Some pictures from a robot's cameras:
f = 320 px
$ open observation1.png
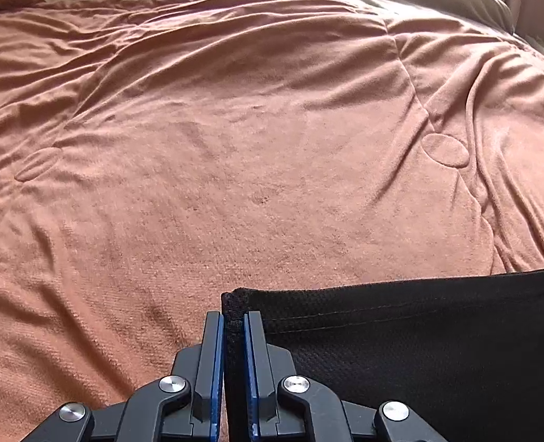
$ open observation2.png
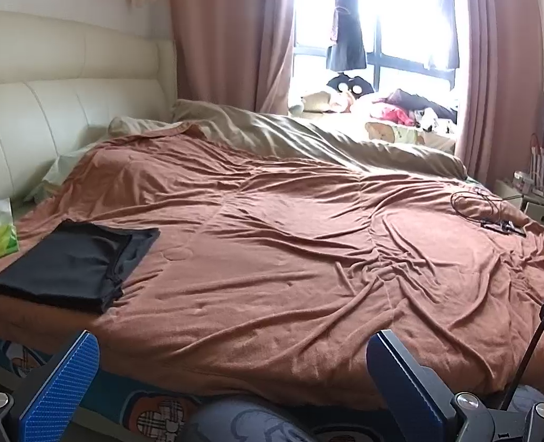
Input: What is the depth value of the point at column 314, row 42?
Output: 76.0 inches
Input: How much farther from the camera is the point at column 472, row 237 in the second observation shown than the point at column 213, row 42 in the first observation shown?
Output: 16.9 inches
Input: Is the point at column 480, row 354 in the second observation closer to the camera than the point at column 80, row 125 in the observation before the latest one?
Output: no
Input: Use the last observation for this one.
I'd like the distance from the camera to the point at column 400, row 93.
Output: 74.4 inches
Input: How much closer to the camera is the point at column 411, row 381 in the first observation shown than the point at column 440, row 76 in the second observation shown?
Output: 73.5 inches
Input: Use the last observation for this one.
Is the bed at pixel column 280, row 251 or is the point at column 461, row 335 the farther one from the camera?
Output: the bed at pixel column 280, row 251
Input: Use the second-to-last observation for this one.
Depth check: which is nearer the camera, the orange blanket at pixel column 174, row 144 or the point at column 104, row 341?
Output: the point at column 104, row 341
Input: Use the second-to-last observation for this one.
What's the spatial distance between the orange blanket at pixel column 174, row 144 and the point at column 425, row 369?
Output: 9.2 inches
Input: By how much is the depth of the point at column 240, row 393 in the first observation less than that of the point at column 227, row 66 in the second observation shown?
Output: 60.5 inches
